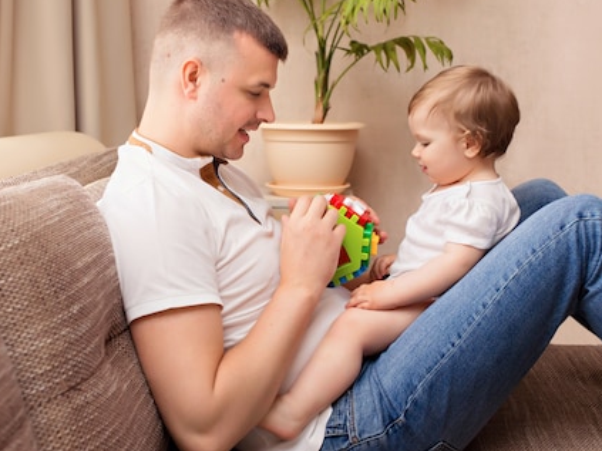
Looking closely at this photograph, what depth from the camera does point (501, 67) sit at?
109 inches

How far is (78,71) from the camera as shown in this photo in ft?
7.85

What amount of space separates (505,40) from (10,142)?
179cm

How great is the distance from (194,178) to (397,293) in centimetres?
43

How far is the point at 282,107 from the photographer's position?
290 cm

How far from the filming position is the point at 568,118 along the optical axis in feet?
9.11

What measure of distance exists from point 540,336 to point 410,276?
0.98 ft

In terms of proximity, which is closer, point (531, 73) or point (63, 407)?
point (63, 407)

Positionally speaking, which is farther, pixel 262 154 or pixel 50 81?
pixel 262 154

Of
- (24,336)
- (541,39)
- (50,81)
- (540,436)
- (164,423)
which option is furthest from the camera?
(541,39)

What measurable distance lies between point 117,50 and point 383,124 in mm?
965

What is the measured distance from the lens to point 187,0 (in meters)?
1.39

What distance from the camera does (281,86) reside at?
2.88 metres

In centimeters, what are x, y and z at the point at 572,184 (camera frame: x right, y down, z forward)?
(95, -15, 282)

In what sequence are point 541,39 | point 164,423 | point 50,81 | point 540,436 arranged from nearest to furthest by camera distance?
point 164,423 → point 540,436 → point 50,81 → point 541,39

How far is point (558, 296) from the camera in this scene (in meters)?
1.22

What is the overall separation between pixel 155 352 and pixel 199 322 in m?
0.07

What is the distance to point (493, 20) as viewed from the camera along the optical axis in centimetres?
275

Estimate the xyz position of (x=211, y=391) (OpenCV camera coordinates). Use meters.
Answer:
(-0.12, 0.22, 1.06)

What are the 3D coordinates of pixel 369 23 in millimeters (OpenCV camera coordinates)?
(240, -711, 2791)

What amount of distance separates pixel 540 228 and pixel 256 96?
1.68 feet

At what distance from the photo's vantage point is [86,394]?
3.06ft

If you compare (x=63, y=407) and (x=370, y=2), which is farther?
(x=370, y=2)
